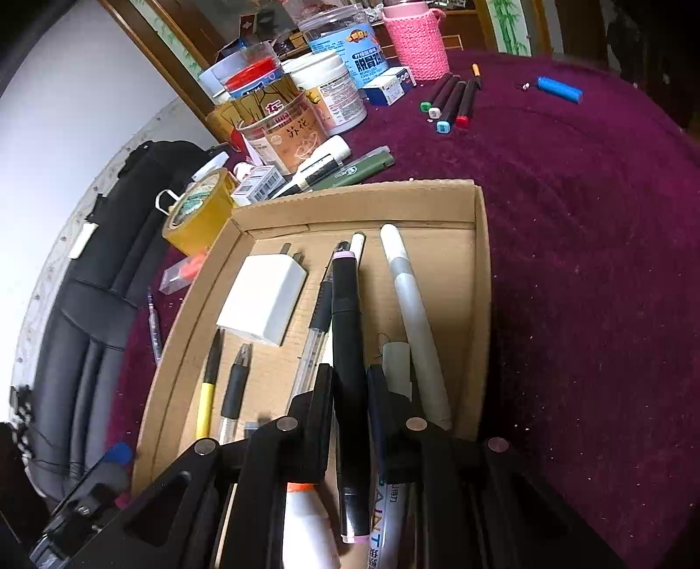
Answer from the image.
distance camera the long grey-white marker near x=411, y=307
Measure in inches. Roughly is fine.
~5 inches

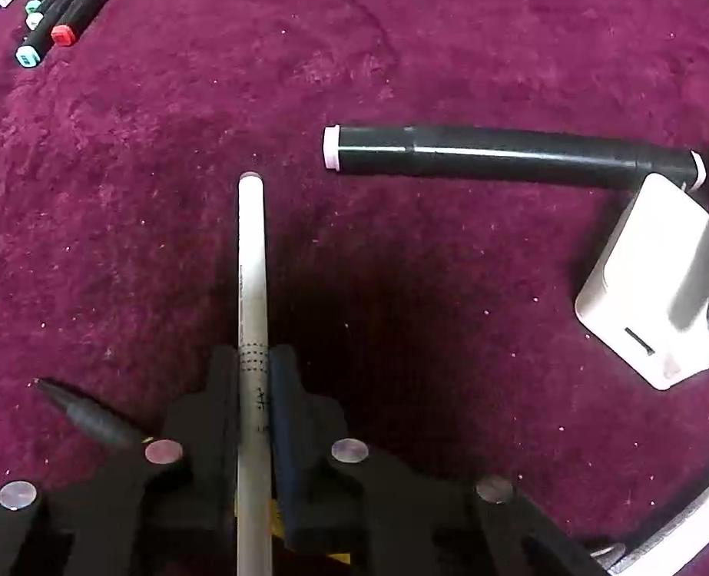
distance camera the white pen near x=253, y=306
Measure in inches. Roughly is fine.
~5 inches

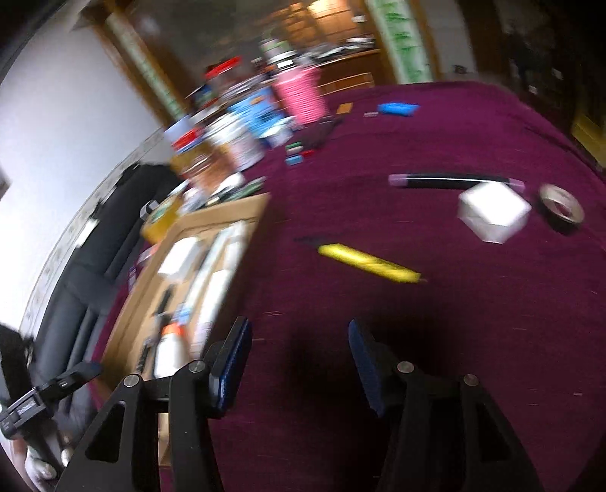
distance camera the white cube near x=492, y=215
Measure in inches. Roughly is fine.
~5 inches

